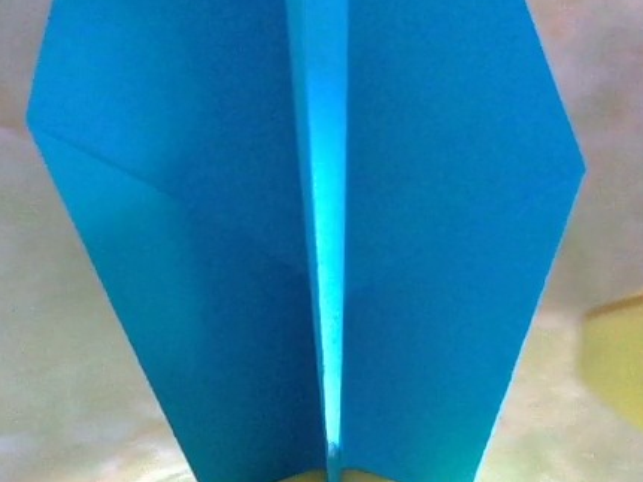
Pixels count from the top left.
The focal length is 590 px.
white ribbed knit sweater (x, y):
Not in frame
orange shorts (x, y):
Orange shorts not found
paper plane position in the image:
(193, 223)
